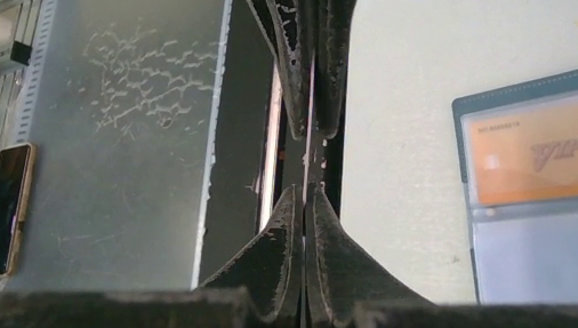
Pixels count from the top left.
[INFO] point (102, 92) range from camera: 58.1 centimetres
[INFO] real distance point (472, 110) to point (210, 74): 25.8 centimetres
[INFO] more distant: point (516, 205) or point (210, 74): point (210, 74)
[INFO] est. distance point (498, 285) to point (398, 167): 10.5 centimetres
